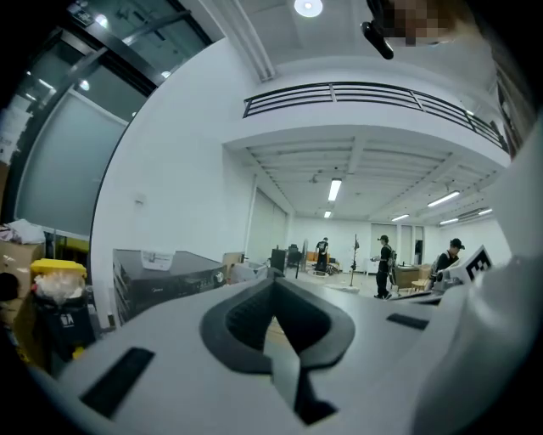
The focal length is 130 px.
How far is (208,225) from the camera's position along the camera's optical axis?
1.652 meters

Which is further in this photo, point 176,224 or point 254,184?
point 254,184

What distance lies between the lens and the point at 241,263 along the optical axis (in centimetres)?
231.1

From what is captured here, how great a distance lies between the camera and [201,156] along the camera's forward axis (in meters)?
1.436

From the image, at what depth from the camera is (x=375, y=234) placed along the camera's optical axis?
510.1 cm

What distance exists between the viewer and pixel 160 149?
0.954m

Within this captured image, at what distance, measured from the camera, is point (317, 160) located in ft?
7.298

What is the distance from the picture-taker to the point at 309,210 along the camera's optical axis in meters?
5.618

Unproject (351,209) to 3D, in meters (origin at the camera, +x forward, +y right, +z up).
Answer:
(4.611, 3.221, 0.274)

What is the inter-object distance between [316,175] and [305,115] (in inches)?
55.49

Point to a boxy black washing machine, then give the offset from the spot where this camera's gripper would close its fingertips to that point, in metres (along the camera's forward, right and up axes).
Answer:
[170,279], offset (0.321, -0.433, -0.214)

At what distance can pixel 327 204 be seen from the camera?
4535 millimetres

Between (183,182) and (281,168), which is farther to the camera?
(281,168)

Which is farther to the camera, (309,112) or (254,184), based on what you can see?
(254,184)

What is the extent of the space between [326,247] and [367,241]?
2414mm

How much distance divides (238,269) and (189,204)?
4.279 ft

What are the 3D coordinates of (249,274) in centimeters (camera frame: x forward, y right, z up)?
(193.2, -33.7, -94.0)

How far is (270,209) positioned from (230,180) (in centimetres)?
212.8

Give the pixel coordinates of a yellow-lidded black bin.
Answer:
[58, 268]
